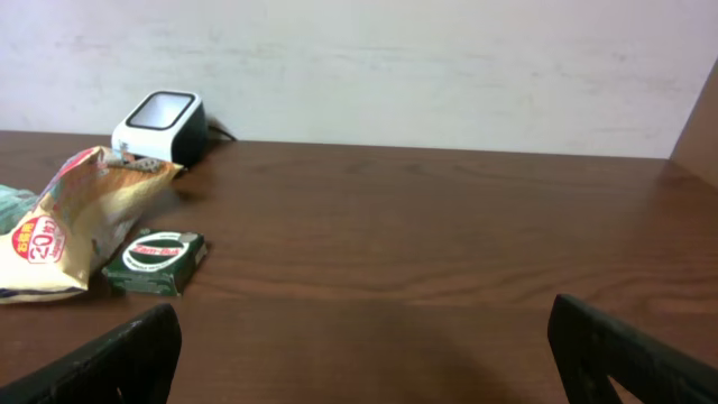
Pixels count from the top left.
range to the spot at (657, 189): 0.532 m
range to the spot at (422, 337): 0.293 m
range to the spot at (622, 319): 0.317 m
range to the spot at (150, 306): 0.305 m
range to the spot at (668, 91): 0.573 m
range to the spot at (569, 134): 0.608 m
